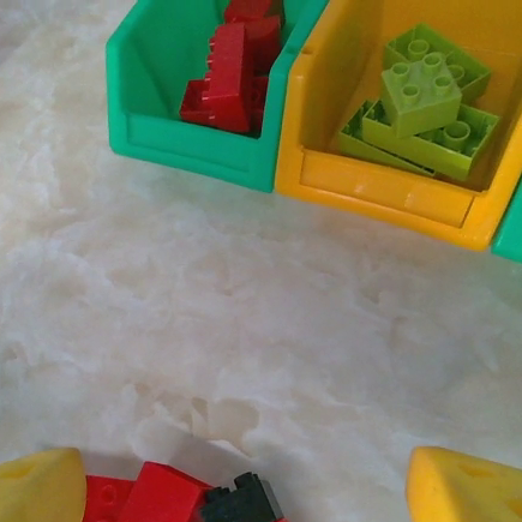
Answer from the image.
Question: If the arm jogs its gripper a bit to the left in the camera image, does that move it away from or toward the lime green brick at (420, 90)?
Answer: Away from.

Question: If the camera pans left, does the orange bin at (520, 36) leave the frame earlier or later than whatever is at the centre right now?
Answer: Earlier.

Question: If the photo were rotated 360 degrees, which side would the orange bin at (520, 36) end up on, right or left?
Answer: Right.

